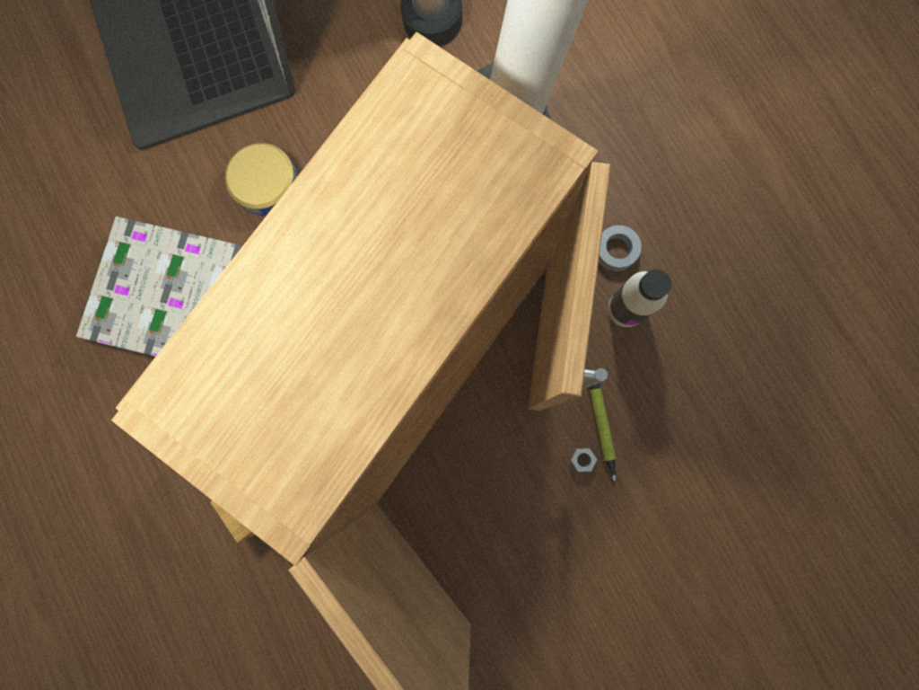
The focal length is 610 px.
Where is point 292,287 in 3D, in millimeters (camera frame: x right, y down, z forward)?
(-122, -42, 446)

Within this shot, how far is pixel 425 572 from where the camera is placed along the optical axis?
2.259 feet

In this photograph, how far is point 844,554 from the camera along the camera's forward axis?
69.9cm

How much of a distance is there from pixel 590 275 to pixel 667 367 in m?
0.343

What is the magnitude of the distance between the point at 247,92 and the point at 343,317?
503 mm

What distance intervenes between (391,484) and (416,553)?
8.5 centimetres

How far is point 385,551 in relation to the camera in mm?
607

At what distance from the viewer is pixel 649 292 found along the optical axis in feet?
2.032

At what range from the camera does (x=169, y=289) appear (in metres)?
0.735

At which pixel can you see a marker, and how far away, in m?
(603, 427), 0.715 m

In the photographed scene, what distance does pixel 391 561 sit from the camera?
0.599 meters

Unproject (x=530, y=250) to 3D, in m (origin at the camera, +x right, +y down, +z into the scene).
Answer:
(0.082, -0.109, 0.702)

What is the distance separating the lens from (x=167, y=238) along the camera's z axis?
0.744 meters

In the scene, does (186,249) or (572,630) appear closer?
(572,630)

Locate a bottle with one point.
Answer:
(639,297)

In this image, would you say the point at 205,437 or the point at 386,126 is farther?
the point at 386,126

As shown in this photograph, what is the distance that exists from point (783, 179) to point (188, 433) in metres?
0.734

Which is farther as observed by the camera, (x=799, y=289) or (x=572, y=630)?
(x=799, y=289)

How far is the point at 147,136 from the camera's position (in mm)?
786
